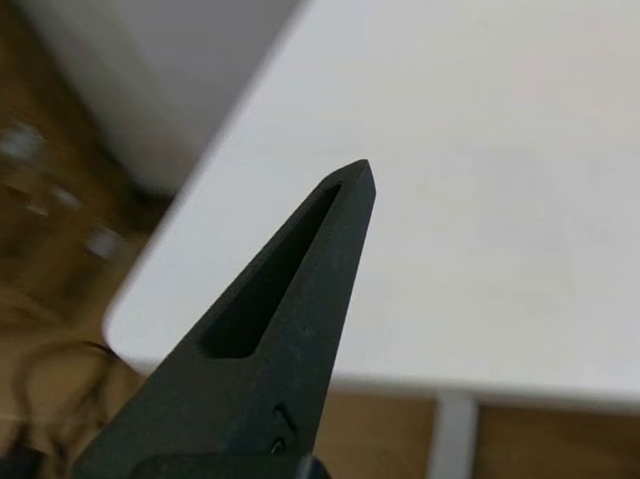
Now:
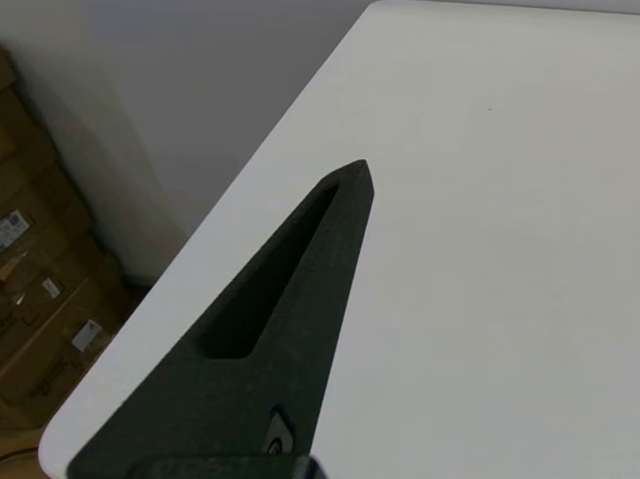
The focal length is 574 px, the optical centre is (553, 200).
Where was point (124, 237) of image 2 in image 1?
[130, 149]
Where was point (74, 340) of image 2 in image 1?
[92, 247]
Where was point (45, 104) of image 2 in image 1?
[38, 14]
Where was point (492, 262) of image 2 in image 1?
[490, 176]
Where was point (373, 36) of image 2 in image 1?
out of view
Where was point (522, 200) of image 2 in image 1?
[519, 118]
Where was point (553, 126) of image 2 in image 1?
[549, 44]
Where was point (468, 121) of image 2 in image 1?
[466, 39]
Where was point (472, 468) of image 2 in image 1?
[475, 354]
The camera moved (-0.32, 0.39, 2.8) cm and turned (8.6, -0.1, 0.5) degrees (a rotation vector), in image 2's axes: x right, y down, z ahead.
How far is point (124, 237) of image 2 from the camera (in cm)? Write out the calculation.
Same point in image 1: (130, 149)
Lens distortion: small
With the camera's turn undone = (130, 149) rotated by (-8.6, 0.1, -0.5) degrees = (132, 239)
Shift in x = 132 - 124 = 8 px, too small to triangulate
Depth by eye ≈ 113.4 cm
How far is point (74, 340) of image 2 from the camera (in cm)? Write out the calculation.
Same point in image 1: (92, 247)
Lens distortion: too large to triangulate
Depth by eye ≈ 107.4 cm
